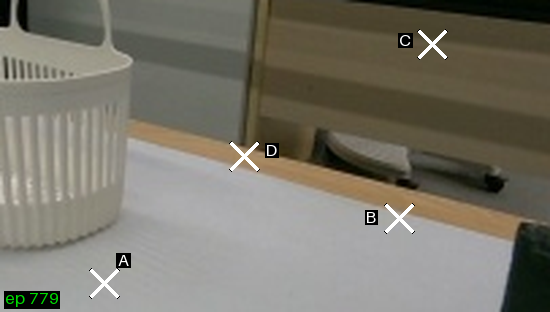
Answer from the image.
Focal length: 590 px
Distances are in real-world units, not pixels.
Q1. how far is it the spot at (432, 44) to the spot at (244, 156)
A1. roughly 95.6 centimetres

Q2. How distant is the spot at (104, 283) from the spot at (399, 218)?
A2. roughly 21.4 centimetres

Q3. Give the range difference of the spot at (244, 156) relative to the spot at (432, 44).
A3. roughly -84.8 centimetres

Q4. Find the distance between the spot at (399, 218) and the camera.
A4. roughly 42.1 centimetres

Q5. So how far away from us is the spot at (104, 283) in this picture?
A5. roughly 29.6 centimetres

